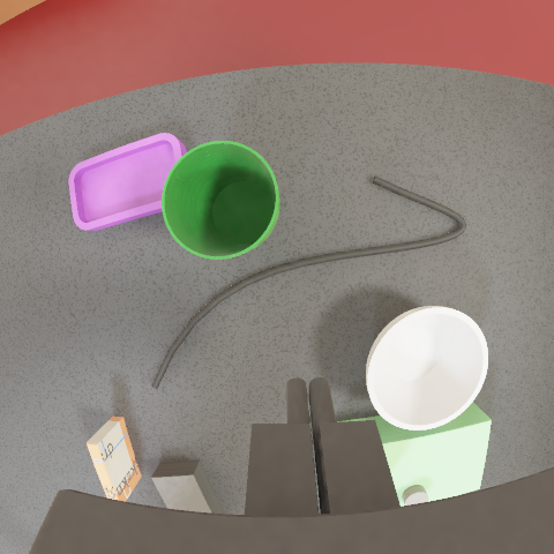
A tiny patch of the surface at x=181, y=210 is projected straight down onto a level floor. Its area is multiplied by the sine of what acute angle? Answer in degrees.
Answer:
3 deg
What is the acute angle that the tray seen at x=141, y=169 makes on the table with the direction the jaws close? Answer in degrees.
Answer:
11 deg
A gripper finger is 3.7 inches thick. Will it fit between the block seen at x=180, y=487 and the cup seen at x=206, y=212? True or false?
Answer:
true
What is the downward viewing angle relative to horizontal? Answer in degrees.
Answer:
83 deg
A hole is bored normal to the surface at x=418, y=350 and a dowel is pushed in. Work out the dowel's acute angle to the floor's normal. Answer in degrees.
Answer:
0 deg
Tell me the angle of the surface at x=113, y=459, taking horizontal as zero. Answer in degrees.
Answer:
90 deg
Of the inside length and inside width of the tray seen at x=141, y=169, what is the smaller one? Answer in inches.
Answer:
1.7 inches
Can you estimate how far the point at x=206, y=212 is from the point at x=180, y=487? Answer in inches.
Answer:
8.5 inches
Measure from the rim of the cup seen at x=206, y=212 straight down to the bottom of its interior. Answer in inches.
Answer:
3.0 inches
